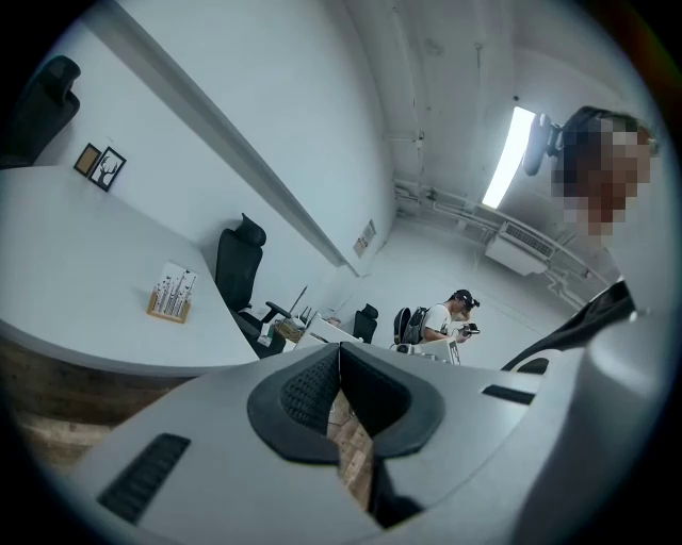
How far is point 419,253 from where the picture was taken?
8.694 ft

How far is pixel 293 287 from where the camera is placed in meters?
1.878

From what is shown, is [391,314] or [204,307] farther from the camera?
[391,314]

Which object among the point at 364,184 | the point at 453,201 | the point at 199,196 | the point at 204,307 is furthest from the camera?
the point at 453,201

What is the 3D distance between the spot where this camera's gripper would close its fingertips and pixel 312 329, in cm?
88.7

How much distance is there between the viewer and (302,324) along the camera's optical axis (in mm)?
1945

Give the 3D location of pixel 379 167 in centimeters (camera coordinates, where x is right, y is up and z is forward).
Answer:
(53.9, 136.5, 188.1)

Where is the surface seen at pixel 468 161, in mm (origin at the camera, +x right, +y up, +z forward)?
(1582, 1345, 1425)

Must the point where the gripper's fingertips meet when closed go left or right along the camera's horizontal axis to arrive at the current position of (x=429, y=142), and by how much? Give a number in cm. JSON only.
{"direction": "right", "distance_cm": 111.3}

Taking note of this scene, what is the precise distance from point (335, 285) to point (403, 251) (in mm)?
1369

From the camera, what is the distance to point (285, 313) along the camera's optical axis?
122.1 cm

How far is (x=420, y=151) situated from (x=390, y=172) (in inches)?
24.92

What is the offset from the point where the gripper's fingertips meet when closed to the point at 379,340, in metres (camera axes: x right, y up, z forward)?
(0.641, -1.053, 2.291)

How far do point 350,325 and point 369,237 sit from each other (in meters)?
1.475

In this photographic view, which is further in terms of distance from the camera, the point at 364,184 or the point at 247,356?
the point at 364,184

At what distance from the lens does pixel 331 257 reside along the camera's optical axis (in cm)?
220.3

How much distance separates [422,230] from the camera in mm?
2765

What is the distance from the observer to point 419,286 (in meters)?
2.475

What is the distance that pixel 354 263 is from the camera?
2458 mm

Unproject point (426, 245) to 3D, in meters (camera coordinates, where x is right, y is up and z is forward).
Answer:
(1.567, 0.454, 2.652)

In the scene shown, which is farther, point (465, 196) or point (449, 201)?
point (449, 201)

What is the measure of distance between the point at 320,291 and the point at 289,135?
1904mm

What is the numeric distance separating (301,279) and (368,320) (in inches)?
49.13

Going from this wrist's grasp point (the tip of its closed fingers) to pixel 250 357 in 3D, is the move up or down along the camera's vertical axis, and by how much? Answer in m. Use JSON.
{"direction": "down", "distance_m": 0.196}

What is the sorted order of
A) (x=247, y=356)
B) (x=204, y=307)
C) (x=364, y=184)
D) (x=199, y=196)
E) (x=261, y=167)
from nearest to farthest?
(x=247, y=356) → (x=204, y=307) → (x=199, y=196) → (x=261, y=167) → (x=364, y=184)

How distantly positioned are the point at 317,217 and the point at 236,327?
4.020ft

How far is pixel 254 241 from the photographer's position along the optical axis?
113.9 cm
